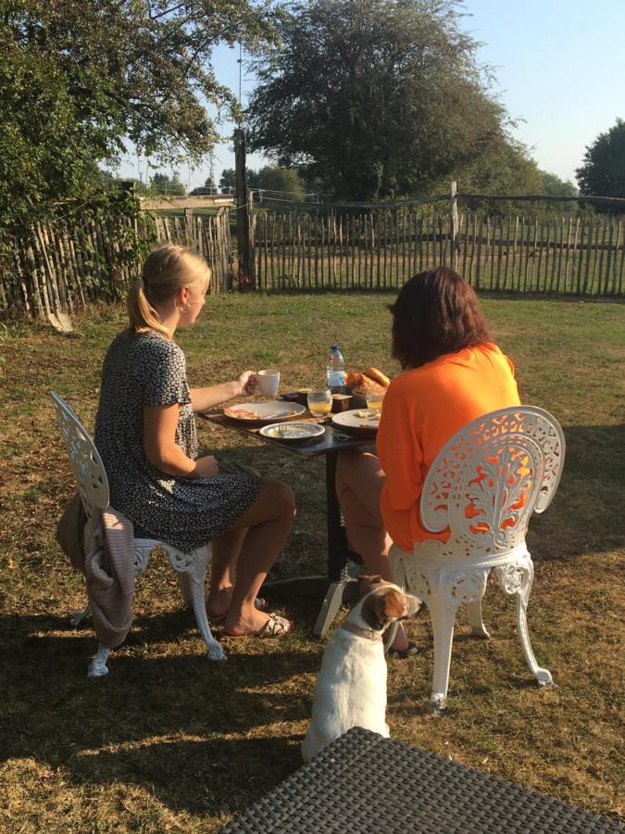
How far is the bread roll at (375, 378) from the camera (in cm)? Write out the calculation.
Edges: (366, 369), (388, 386)
Real size ~ 12.9 cm
Size in pixels = sqrt((388 - 366)**2 + (386 - 369)**2) = 28 px
Focal length ~ 750 px
Distance from the camera = focal length * real size / size in pixels = 750 * 12.9 / 28 = 345.5 cm
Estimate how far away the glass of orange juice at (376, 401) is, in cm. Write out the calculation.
Edges: (376, 390), (377, 416)
Real size ~ 11.5 cm
Size in pixels = sqrt((377 - 376)**2 + (416 - 390)**2) = 26 px
Distance from the camera = focal length * real size / size in pixels = 750 * 11.5 / 26 = 331.7 cm
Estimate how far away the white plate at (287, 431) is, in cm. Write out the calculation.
Edges: (258, 432), (324, 429)
Real size ~ 28.2 cm
Size in pixels = sqrt((324 - 258)**2 + (432 - 429)**2) = 66 px
Distance from the camera = focal length * real size / size in pixels = 750 * 28.2 / 66 = 320.5 cm
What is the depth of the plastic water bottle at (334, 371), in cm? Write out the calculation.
Edges: (336, 344), (336, 393)
Real size ~ 24.3 cm
Size in pixels = 393 - 344 = 49 px
Distance from the camera = focal length * real size / size in pixels = 750 * 24.3 / 49 = 371.9 cm
